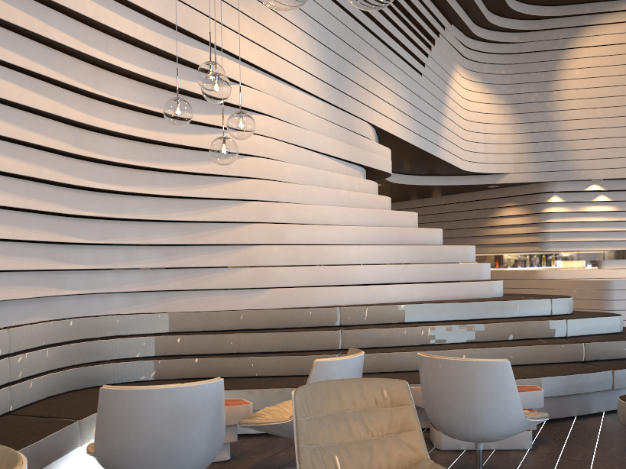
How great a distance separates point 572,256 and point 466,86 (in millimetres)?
4080

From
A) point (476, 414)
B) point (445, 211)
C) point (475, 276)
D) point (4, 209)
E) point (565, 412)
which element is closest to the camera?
point (476, 414)

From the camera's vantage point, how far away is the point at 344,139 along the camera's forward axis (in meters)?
7.17

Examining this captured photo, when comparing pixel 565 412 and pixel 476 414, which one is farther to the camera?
pixel 565 412

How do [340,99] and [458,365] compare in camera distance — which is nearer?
[458,365]

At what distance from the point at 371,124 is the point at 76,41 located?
4580 mm

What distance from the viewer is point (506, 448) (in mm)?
4478

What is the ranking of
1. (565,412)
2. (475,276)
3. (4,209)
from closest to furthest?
(4,209), (565,412), (475,276)

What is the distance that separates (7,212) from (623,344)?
5.13 m

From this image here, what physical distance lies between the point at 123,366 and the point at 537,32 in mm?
10372

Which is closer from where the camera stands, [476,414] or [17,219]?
[476,414]

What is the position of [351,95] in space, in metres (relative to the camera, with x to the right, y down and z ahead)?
(0.41, -1.48, 7.39)

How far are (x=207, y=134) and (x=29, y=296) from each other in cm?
181

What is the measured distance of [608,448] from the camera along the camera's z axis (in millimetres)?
4508

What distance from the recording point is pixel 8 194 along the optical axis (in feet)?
12.4

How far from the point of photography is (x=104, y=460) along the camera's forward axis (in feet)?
9.47

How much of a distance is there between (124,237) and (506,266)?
1077 centimetres

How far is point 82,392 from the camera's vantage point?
4714 millimetres

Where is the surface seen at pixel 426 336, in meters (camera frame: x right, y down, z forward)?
(0.97, 0.87, 5.75)

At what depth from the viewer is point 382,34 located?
8.34 m

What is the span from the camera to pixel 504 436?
359 cm

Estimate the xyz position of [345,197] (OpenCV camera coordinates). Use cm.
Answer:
(31, -35, 652)

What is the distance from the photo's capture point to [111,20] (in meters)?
4.08
